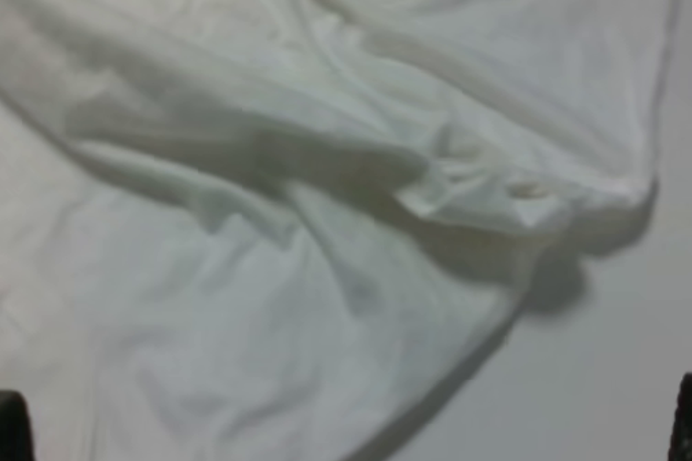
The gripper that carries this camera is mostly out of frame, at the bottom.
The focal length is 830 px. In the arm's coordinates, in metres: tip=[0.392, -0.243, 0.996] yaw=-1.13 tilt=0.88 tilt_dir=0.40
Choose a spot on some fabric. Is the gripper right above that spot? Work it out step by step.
Fabric: at (240, 157)
Spot straight below the gripper: below the picture
Offset right in the picture ~ -0.035 m
Offset up in the picture ~ 0.186 m
Picture right, in the arm's axes = (cos(yaw), sin(yaw)) = (cos(-1.13), sin(-1.13)) = (0.427, -0.904)
Picture up, in the arm's axes = (-sin(yaw), cos(yaw)) = (0.904, 0.427)
Move = offset right * picture right + offset up * picture up = -0.035 * (0.427, -0.904) + 0.186 * (0.904, 0.427) = (0.153, 0.111) m
Target = tip + move = (0.392, -0.243) + (0.153, 0.111) = (0.545, -0.132) m
Distance to move = sqrt(0.153**2 + 0.111**2) = 0.189 m
Lined up (within 0.02 m)? 0.189 >= 0.02, so no
